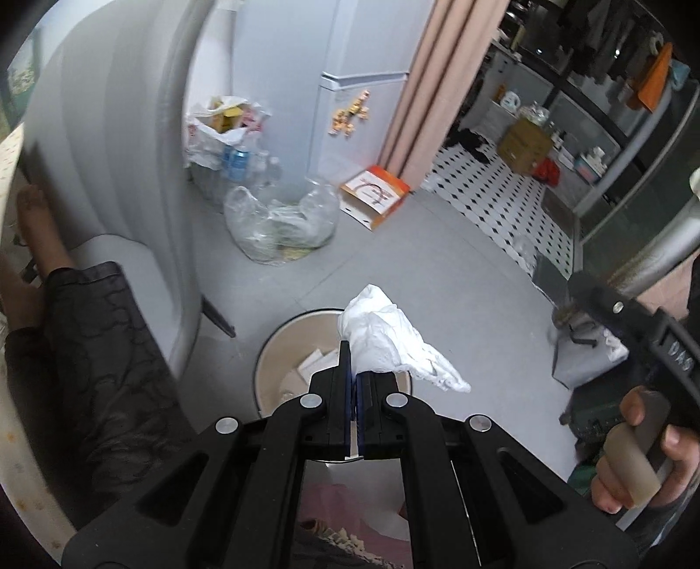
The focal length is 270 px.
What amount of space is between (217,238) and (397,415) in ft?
3.302

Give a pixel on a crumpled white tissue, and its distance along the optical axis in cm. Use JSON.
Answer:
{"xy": [384, 345], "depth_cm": 11.7}

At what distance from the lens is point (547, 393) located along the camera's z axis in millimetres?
886

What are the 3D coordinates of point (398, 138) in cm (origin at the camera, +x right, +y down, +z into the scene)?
(21.3, -61.9, 104.7)

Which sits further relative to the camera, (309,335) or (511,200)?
(511,200)

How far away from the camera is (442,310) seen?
0.984 metres

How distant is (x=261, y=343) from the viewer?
0.781 m

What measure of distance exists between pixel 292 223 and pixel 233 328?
0.375 metres

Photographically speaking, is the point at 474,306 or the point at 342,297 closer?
the point at 342,297

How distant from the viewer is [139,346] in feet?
0.896

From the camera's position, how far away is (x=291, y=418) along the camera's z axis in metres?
0.069

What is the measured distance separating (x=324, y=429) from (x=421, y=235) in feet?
3.796

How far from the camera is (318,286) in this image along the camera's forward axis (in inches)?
36.23

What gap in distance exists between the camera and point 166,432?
0.679 ft

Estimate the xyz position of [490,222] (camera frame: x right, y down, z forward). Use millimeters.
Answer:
(791, -329, 1348)

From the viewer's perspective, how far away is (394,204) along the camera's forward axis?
1084 mm

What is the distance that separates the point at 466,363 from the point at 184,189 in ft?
3.219

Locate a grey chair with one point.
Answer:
[109,175]

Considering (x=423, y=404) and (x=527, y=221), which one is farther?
(x=527, y=221)
